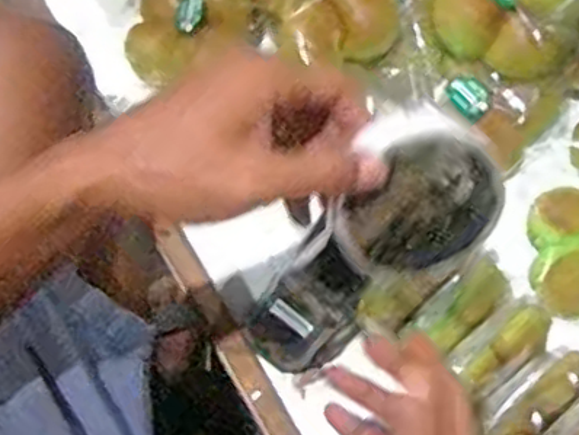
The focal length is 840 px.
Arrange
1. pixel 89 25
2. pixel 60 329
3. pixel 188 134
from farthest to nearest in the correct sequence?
pixel 89 25
pixel 60 329
pixel 188 134

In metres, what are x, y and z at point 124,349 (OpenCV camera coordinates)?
(-0.110, 0.088, 0.555)

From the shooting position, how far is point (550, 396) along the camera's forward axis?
2.007 feet

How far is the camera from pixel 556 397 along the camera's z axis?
0.610m

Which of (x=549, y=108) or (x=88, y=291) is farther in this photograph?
(x=549, y=108)

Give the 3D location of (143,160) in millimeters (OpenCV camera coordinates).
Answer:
(-62, -24, 358)

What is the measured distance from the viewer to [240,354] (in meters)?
0.680

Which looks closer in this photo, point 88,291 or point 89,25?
point 88,291

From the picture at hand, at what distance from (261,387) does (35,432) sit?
0.217 m

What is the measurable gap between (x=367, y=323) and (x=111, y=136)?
0.308 meters

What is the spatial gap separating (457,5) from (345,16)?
94mm

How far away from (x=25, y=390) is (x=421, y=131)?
28.8cm

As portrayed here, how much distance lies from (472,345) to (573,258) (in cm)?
14.9

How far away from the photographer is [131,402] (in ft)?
1.798

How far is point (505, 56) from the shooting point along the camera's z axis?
0.700 m

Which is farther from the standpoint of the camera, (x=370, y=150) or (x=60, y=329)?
(x=60, y=329)

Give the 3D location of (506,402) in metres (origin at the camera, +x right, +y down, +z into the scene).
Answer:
(0.154, 0.131, 0.595)

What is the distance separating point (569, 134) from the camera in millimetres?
744

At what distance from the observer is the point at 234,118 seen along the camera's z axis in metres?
0.362

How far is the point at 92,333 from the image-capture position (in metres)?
0.539

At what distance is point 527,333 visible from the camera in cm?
60.9

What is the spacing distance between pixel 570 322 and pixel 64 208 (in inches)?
19.42

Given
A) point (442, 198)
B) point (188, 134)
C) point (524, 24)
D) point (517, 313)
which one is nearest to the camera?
point (188, 134)
